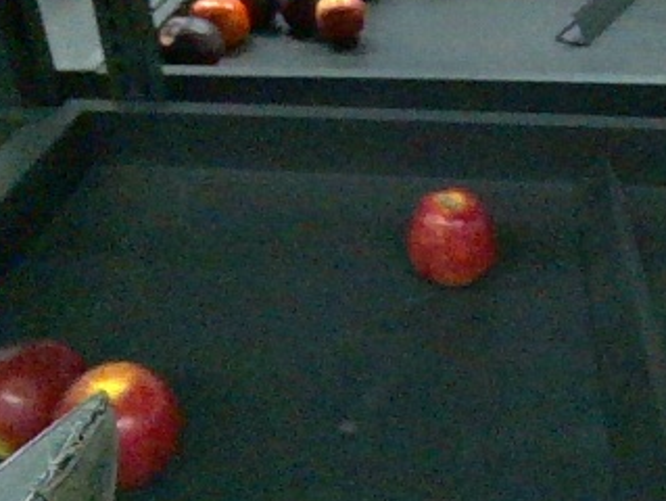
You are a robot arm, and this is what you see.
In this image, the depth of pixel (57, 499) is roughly 84 mm.
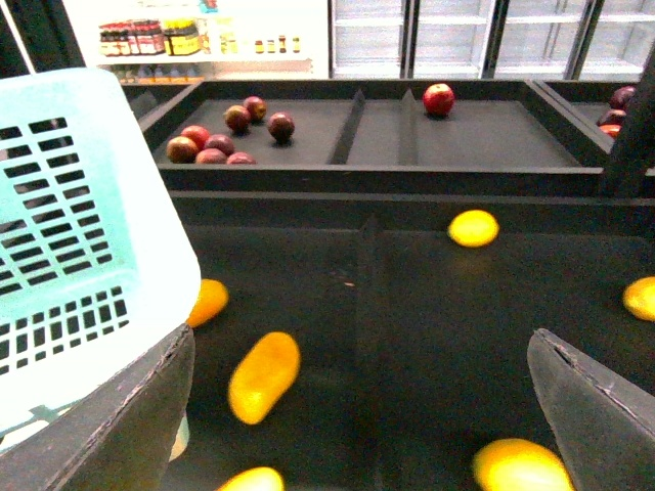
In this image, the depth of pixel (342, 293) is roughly 670 mm.
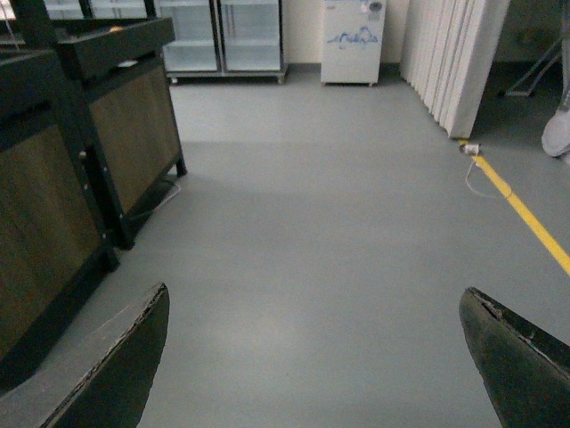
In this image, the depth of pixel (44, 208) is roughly 954 mm.
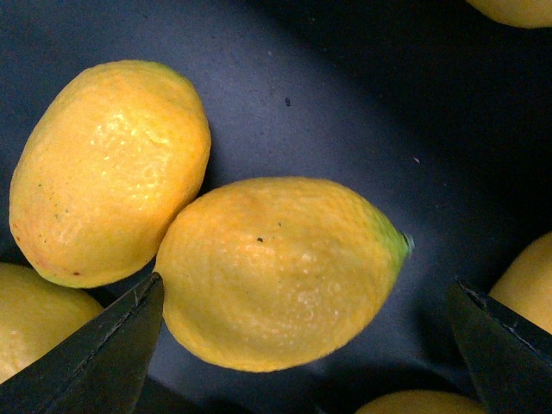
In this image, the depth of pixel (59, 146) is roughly 96 mm.
